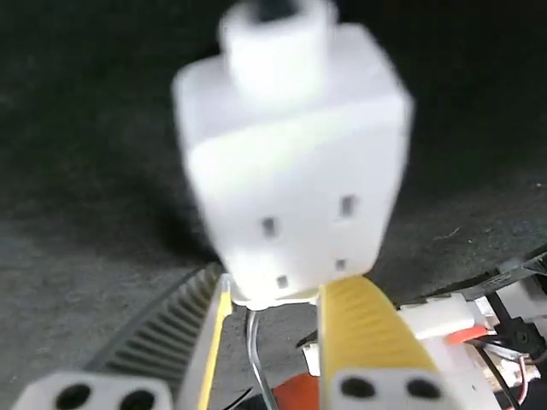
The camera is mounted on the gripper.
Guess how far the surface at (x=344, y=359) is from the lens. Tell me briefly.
Looks like 8.8 cm.
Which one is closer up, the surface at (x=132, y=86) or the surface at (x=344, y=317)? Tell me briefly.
Going with the surface at (x=132, y=86).
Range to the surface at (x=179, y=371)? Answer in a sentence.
The surface at (x=179, y=371) sits about 8.2 cm away.
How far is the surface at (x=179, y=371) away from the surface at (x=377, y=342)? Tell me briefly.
~4.5 cm
